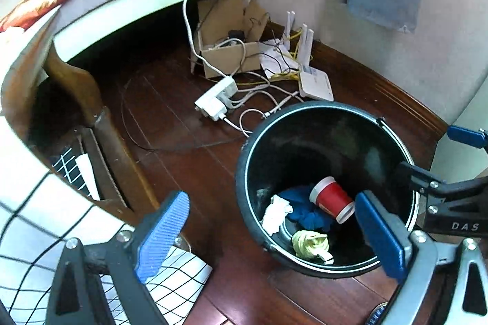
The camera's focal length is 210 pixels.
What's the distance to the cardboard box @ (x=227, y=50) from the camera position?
Roughly 25.1 in

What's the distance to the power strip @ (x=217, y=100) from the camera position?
Roughly 22.3 in

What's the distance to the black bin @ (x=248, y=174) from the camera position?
Roughly 9.8 in

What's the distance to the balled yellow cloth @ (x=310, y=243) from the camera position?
Roughly 13.3 in

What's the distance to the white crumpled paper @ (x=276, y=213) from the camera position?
Roughly 16.2 in

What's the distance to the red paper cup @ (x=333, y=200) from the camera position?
Roughly 14.9 in

